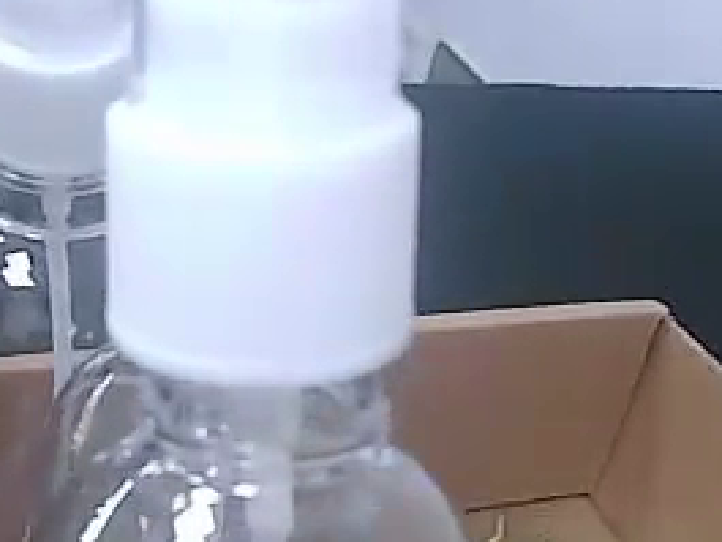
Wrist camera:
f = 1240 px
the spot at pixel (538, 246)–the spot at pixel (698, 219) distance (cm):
7.3
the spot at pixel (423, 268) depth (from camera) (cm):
37.9
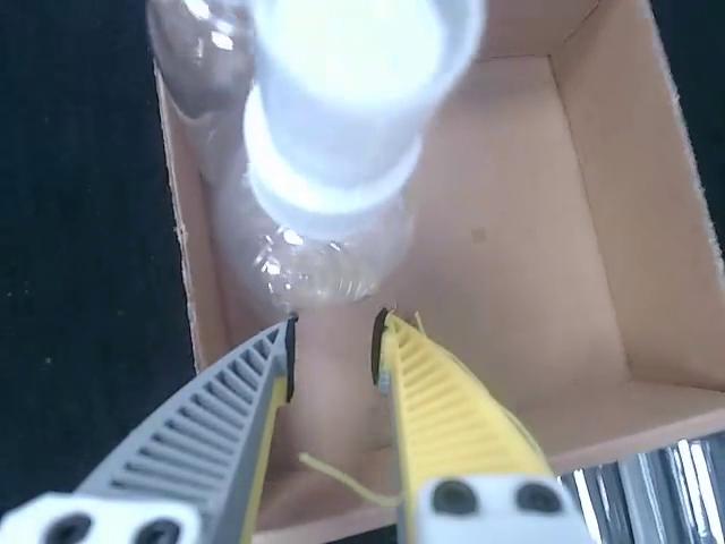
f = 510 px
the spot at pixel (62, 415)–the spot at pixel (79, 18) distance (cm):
15.1
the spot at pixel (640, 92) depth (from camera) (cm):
17.9
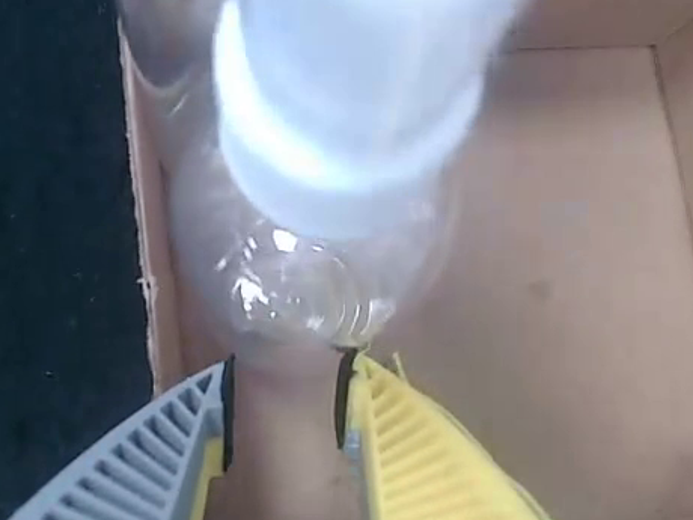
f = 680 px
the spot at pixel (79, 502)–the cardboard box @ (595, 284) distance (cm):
16.0
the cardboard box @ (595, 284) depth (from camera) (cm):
20.5
